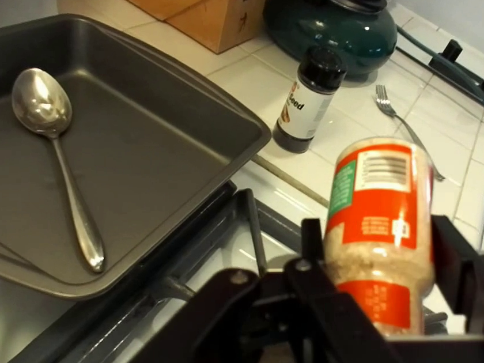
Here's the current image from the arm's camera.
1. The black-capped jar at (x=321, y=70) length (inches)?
4.5 inches
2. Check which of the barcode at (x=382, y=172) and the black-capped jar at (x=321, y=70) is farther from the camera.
the black-capped jar
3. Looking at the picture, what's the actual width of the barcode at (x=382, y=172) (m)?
0.019 meters
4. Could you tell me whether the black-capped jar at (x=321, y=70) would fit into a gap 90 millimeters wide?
yep
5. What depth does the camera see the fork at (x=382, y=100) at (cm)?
61.8 centimeters
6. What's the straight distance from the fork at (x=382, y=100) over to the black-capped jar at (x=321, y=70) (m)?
0.241 meters
